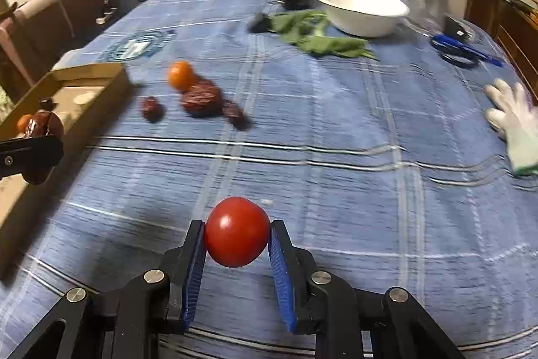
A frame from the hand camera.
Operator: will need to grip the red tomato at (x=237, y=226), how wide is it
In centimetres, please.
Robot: Probably around 2.8 centimetres.
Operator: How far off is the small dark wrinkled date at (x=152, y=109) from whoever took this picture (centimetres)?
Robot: 26.0 centimetres, roughly.
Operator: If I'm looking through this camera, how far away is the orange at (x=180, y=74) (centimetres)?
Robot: The camera is 26.9 centimetres from the orange at (x=180, y=74).
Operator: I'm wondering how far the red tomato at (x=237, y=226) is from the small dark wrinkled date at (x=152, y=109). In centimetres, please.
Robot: Just about 19.2 centimetres.
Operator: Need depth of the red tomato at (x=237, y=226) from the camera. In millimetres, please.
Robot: 108 millimetres, roughly.
